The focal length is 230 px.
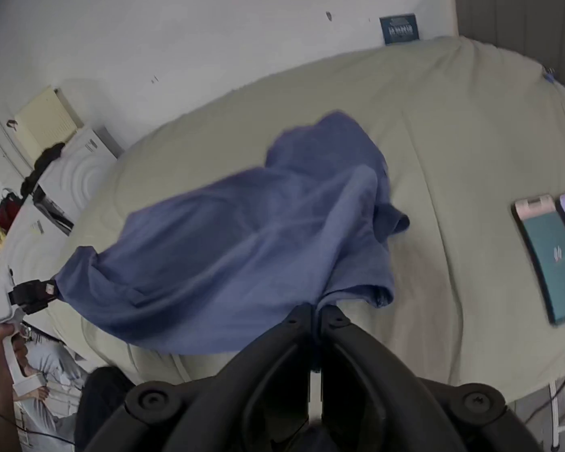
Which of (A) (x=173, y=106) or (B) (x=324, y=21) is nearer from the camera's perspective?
(B) (x=324, y=21)

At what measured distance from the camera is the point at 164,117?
1222mm

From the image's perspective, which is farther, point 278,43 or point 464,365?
point 278,43

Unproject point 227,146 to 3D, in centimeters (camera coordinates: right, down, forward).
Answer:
(-14.6, -20.0, 55.9)

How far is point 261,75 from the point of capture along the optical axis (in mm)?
989

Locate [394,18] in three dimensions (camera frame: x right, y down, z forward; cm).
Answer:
(46.5, -94.0, 65.5)

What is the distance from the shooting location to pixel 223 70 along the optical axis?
980 mm

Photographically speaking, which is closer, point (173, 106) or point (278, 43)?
point (278, 43)

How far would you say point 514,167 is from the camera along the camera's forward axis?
0.205 m

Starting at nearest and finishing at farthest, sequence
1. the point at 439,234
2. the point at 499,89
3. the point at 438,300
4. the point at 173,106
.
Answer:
1. the point at 438,300
2. the point at 439,234
3. the point at 499,89
4. the point at 173,106

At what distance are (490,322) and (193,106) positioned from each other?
147.0 cm

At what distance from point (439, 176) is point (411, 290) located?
0.168 m

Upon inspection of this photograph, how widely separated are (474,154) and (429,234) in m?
0.166

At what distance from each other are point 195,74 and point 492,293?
1.394 metres

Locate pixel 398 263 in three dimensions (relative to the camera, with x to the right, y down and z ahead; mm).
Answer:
(127, 43, 230)

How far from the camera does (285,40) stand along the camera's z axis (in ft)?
2.745

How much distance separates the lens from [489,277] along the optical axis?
17.1 cm

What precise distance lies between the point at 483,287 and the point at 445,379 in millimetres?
103

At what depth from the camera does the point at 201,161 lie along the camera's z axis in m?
0.573

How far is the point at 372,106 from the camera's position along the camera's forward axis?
1.343 feet

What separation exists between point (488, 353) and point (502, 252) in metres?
0.114

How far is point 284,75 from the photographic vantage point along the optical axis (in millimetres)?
819

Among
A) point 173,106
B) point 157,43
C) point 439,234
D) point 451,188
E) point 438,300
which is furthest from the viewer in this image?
point 173,106
